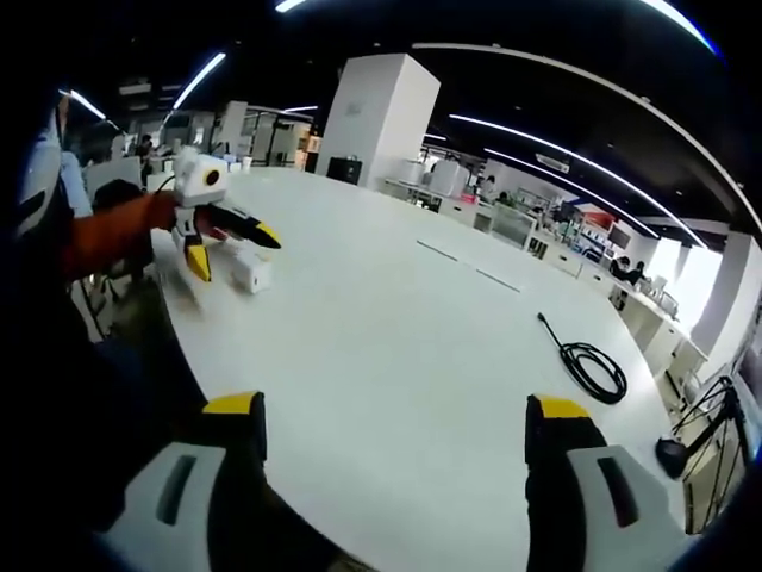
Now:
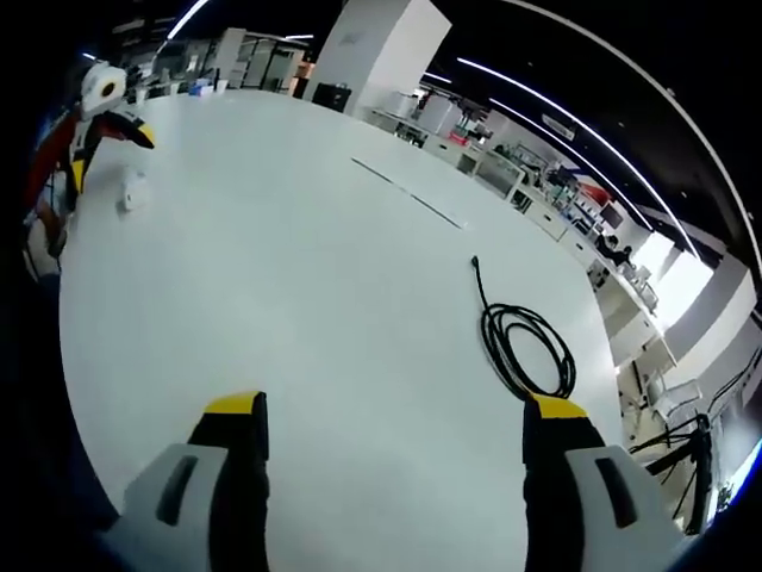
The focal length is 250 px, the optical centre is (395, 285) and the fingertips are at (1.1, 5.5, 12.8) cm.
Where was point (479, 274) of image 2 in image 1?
[548, 326]
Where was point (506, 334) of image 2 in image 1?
[579, 363]
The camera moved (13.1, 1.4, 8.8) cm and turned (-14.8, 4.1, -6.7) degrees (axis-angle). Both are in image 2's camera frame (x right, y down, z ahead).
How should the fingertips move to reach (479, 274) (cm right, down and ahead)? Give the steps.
In image 1: (548, 326)
Lens distortion: too large to triangulate
Estimated depth ≈ 32.8 cm
Right of the camera ≈ 11.5 cm
Down from the camera ≈ -1.5 cm
From the fingertips = (right, down, depth) − fingertips = (11.5, -1.5, 32.8) − (1.1, 5.5, 12.8) = (10.4, -7.0, 20.0) cm
Would the fingertips close on that exact spot? no
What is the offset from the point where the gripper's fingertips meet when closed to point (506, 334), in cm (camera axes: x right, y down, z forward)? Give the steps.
In image 1: (579, 363)
Lens distortion: too large to triangulate
Estimated depth ≈ 26.2 cm
Right of the camera ≈ 12.7 cm
Down from the camera ≈ 5.6 cm
From the fingertips = (right, down, depth) − fingertips = (12.7, 5.6, 26.2) − (1.1, 5.5, 12.8) = (11.6, 0.1, 13.4) cm
Would the fingertips close on that exact spot? no
